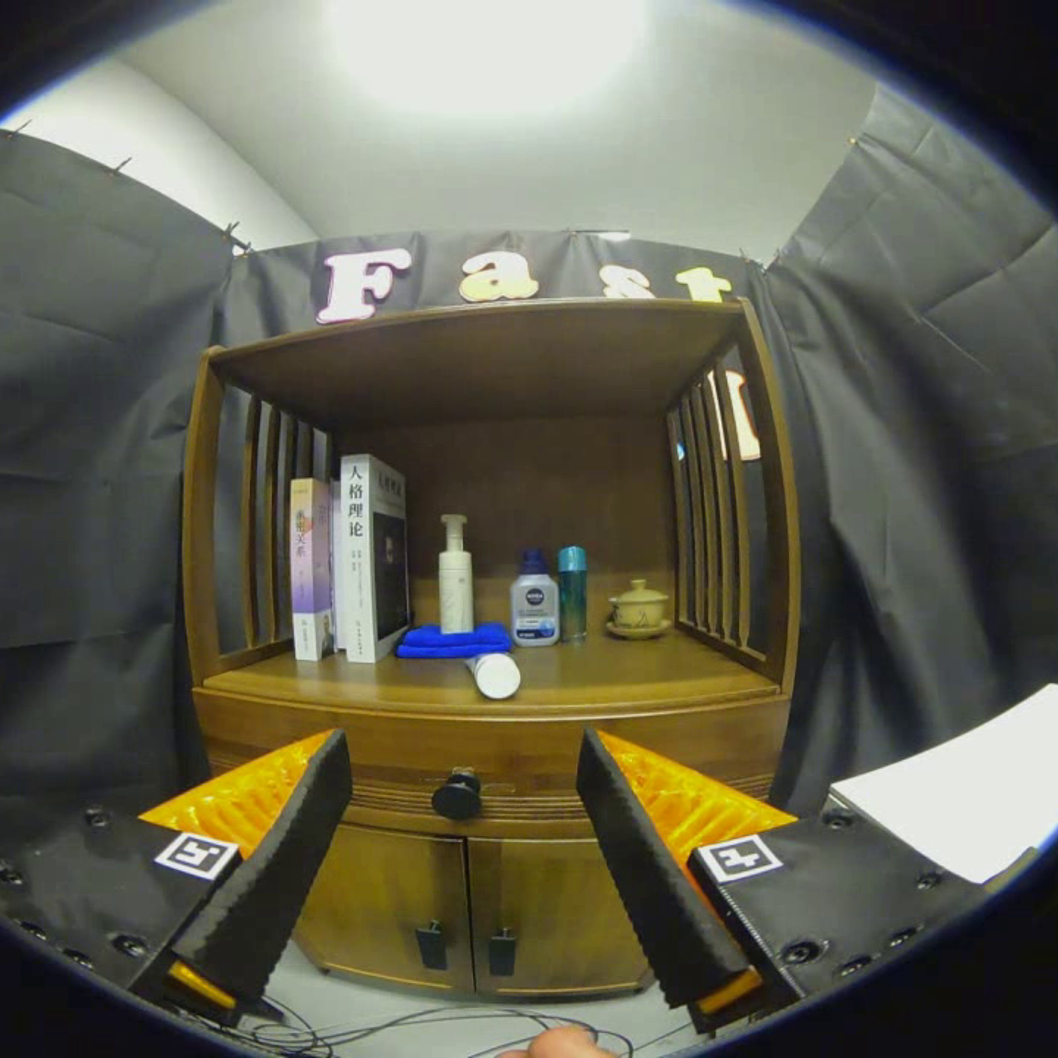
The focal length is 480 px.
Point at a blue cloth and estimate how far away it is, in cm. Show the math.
Pixel: (453, 641)
Opposite edges: (398, 644), (510, 639)
Apparent size = √((510 − 398)² + (644 − 639)²) = 112 px
Actual size ≈ 15.3 cm
Distance from the camera = focal length × actual size ÷ apparent size = 480 × 15.3 ÷ 112 = 65.6 cm
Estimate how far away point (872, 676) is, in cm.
81.6
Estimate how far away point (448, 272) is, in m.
1.545
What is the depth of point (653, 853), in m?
0.075
